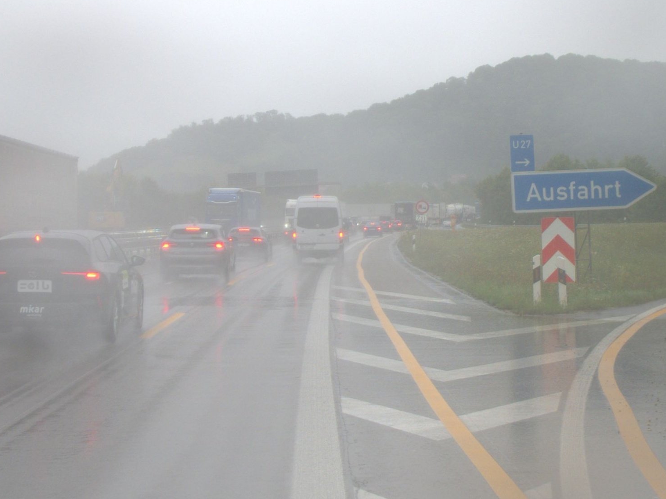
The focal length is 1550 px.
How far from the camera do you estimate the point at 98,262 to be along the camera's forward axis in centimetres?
1775

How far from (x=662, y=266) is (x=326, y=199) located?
3084 centimetres

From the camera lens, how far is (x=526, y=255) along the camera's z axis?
1127 inches

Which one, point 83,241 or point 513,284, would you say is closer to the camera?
point 83,241

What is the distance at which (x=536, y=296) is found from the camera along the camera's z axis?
28.6 meters

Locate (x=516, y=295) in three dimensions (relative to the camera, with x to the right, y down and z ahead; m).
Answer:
(3.40, 0.85, 28.67)

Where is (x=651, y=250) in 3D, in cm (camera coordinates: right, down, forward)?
(583, 2, 2831)

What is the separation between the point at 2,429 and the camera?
1763cm

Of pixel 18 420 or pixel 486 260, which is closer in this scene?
pixel 18 420

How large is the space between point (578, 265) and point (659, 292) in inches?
109

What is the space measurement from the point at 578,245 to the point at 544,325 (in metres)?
1.60

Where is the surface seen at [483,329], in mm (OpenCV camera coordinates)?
(2791, 1483, 28681)

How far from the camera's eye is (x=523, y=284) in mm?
28639

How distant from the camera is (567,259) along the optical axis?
93.6 feet

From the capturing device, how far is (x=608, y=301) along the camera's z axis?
92.7 ft

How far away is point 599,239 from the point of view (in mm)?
28425

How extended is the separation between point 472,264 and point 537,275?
3.95ft

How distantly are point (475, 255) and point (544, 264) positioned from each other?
4.18ft

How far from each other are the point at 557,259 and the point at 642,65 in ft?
12.6

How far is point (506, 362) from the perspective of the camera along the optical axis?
28.6 m
